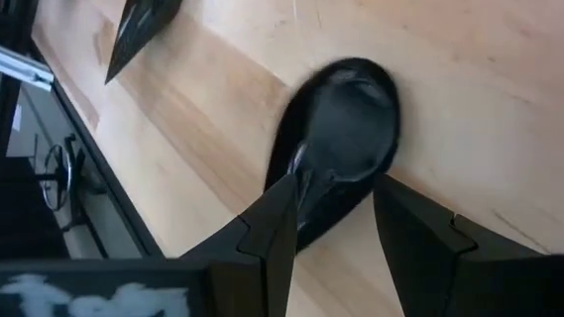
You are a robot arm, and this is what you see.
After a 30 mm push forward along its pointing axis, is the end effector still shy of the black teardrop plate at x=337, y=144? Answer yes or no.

no

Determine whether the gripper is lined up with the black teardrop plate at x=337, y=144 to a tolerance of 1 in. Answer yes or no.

yes

